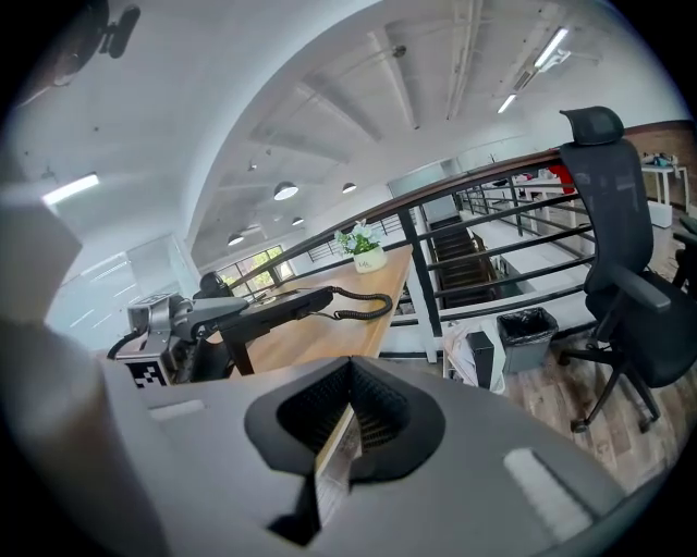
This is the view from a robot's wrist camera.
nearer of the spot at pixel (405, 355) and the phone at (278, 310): The phone at (278, 310).
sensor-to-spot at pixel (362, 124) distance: 3.50 m.
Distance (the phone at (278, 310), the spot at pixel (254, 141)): 3.95 m.
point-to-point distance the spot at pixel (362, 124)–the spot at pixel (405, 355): 5.20 m.
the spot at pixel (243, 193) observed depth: 3.76 m.
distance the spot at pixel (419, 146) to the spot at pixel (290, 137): 4.04 m.
